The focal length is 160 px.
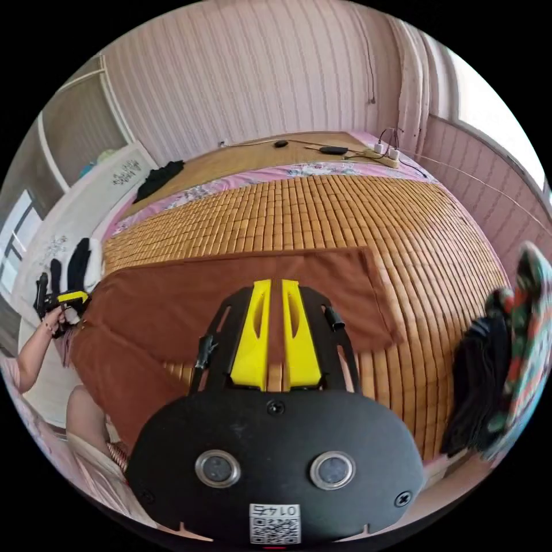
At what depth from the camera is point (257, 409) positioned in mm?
43

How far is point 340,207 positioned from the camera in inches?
16.85

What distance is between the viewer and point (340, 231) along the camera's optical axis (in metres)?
0.38

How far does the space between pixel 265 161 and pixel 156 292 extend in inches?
32.53

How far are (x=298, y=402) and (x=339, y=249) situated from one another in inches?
13.64

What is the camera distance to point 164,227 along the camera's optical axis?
58.6 cm

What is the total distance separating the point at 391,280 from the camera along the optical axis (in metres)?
0.28

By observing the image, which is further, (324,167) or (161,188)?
(161,188)

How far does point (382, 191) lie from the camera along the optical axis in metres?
0.45

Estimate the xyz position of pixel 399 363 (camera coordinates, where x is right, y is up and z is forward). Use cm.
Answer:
(20.8, -13.6, 20.3)

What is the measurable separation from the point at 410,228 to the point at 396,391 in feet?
1.33

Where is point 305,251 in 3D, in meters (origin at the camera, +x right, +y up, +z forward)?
(0.065, 0.068, 0.356)

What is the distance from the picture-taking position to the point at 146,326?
33.9 centimetres

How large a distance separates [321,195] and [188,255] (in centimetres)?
46.2

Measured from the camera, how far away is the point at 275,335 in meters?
0.27

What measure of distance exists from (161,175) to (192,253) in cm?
135.7

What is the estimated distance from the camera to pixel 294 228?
0.41 meters

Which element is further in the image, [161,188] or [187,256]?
[161,188]

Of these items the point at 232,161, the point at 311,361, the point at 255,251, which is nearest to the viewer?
the point at 311,361

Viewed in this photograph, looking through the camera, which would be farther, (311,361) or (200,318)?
(200,318)

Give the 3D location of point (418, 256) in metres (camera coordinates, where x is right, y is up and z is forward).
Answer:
(0.340, 0.060, 0.295)

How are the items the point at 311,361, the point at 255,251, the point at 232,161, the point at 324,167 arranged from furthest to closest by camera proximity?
1. the point at 232,161
2. the point at 324,167
3. the point at 255,251
4. the point at 311,361

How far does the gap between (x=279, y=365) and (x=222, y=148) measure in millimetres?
1869
